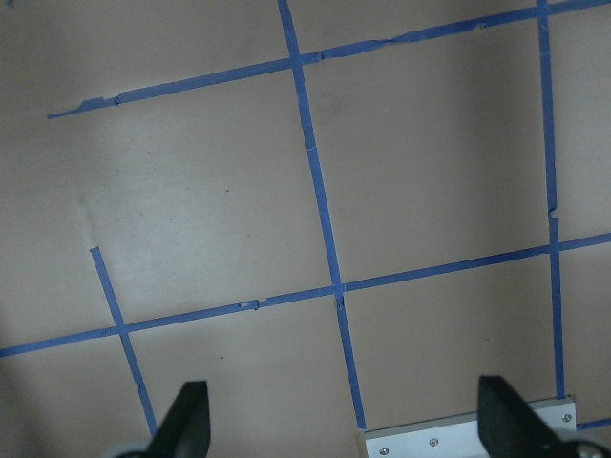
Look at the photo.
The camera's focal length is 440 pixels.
1. Distance of the point at (524, 379) from the lens (cm)? Just the number.
52.1
2. Camera distance of the point at (238, 120) (cm)? Just the number.
43.9
3. how far the point at (157, 158) from the point at (536, 283)
[cm] Just the number.
42.7
4. Quick one: depth of the point at (157, 158) (cm)? Just the number.
44.8
